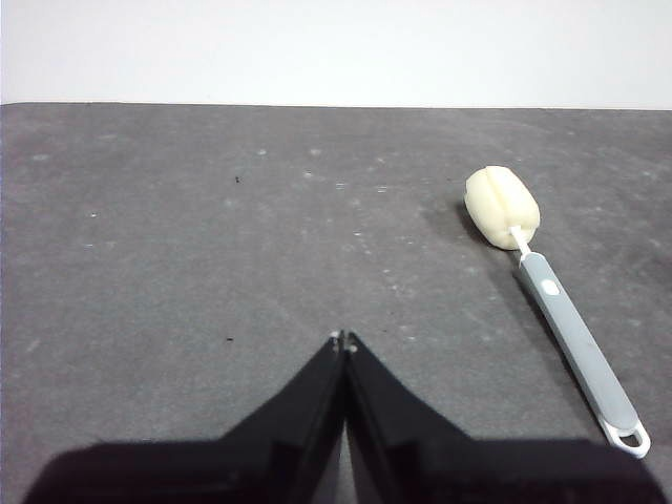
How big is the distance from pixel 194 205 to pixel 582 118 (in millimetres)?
648

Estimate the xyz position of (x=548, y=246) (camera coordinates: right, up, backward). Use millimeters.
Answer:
(185, 6, -432)

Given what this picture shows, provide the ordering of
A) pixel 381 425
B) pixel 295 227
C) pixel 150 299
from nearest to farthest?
pixel 381 425 < pixel 150 299 < pixel 295 227

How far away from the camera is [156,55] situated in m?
0.669

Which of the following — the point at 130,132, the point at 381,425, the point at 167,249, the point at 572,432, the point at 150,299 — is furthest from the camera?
the point at 130,132

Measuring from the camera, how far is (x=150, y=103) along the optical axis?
0.705 m

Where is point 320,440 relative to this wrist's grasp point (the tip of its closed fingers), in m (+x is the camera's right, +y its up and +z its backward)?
(-0.005, -0.006, 0.032)

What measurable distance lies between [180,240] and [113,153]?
21.7 cm

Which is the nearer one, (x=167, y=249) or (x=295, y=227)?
(x=167, y=249)

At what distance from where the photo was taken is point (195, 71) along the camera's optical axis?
0.691m

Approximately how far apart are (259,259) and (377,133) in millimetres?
347

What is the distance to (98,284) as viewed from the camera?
1.122 ft

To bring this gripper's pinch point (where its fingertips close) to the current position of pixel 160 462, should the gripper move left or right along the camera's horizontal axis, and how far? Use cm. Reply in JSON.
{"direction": "left", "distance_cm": 2.2}

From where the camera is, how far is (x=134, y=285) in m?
0.343

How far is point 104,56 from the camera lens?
0.660m

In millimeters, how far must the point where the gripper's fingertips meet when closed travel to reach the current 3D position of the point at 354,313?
210

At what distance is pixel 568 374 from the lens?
0.295m

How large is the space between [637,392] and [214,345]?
25.8cm

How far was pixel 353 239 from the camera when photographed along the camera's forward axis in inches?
16.44

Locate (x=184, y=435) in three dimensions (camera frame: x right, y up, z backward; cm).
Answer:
(-8.1, -9.3, -24.3)

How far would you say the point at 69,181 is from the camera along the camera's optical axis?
478mm

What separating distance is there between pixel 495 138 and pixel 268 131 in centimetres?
31.7

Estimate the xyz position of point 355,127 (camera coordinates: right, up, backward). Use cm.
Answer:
(1.6, 17.8, -67.8)

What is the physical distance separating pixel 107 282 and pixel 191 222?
101mm

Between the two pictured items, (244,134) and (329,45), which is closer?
(244,134)

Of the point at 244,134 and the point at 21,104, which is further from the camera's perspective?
the point at 21,104

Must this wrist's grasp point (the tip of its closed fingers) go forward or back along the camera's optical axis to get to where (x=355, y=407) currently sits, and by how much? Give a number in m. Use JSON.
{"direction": "back", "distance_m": 0.022}
